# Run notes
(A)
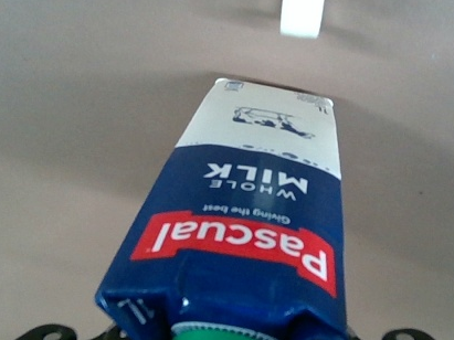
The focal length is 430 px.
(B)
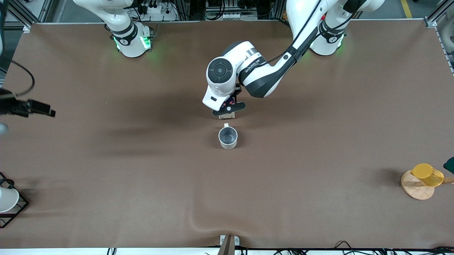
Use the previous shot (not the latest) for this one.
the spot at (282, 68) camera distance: 0.28 metres.
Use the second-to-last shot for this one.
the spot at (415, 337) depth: 0.11 metres.
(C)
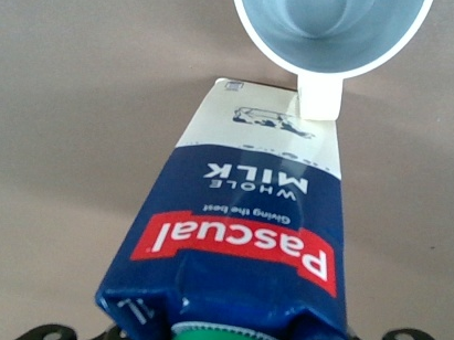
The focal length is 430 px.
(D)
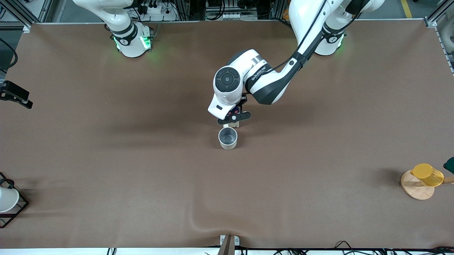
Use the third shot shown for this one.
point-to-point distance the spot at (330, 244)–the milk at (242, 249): 0.03 metres.
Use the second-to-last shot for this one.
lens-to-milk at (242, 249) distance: 0.12 metres.
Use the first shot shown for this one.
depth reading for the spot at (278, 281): 0.11 metres.
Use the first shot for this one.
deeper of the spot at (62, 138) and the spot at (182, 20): The spot at (62, 138).
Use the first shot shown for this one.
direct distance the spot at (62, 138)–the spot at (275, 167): 0.22 metres.
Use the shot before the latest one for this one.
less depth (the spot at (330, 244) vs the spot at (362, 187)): The spot at (330, 244).
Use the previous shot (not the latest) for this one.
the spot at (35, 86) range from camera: 0.30 metres.
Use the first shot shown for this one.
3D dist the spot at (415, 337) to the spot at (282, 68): 0.20 metres.
